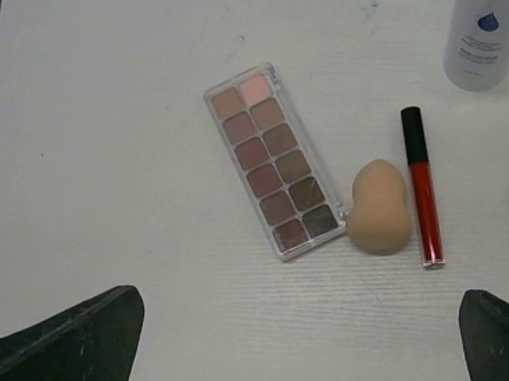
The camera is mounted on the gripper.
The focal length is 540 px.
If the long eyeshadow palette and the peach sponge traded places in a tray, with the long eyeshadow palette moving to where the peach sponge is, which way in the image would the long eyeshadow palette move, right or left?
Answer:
right
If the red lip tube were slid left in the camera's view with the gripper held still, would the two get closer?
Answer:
yes
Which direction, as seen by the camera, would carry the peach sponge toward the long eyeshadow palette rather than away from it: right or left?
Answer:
left
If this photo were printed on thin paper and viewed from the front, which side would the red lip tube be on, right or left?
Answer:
right
